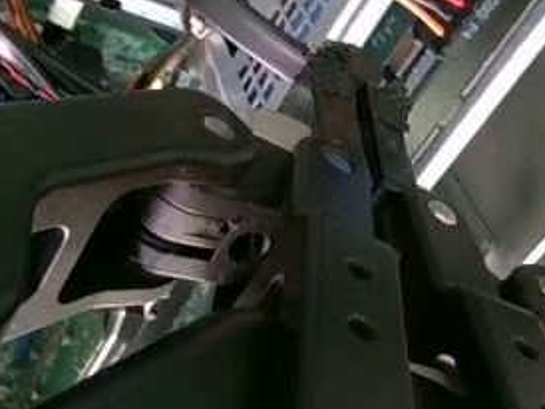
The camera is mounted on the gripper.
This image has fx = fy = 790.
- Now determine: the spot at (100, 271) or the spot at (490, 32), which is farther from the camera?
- The spot at (490, 32).
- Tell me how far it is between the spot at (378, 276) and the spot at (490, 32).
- 10.9cm.
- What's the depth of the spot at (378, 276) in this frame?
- 9.3cm.
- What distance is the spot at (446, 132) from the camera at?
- 20.0cm.
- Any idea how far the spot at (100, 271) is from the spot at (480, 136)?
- 20.2cm.
